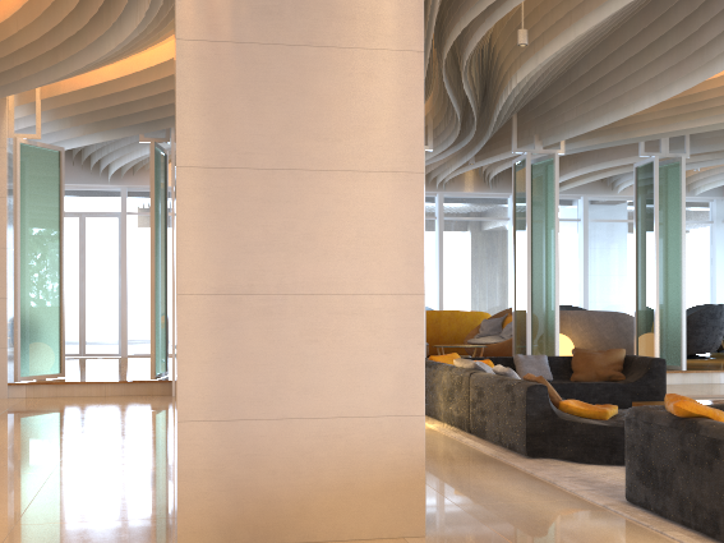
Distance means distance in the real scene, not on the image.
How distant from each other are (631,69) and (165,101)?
568 cm

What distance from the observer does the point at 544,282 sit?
16.7m

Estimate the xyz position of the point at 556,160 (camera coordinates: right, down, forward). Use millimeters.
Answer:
(2816, -1610, 16322)

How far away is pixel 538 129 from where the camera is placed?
641 inches

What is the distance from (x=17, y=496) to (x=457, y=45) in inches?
248

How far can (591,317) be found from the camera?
62.4ft

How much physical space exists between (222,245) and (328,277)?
549 millimetres

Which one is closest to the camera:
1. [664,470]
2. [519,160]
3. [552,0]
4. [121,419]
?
[664,470]

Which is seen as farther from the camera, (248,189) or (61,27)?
(61,27)

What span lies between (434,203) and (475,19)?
45.1ft

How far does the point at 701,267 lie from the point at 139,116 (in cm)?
1417

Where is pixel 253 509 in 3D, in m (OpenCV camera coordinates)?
(-0.54, 1.18, 5.65)

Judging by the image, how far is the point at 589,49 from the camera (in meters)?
12.5

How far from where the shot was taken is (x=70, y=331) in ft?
73.2

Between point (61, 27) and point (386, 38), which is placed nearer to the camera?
point (386, 38)

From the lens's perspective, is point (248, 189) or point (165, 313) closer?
point (248, 189)

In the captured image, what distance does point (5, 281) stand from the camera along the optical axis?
15.0 m

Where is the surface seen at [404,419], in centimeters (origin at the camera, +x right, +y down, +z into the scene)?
(22, 76, 579)

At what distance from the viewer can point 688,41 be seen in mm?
11126

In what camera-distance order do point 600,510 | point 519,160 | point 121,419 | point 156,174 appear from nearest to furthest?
point 600,510 → point 121,419 → point 156,174 → point 519,160

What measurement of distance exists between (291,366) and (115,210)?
1748 centimetres

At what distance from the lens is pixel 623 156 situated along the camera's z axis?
60.2 feet

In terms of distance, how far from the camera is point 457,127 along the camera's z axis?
15.3 meters
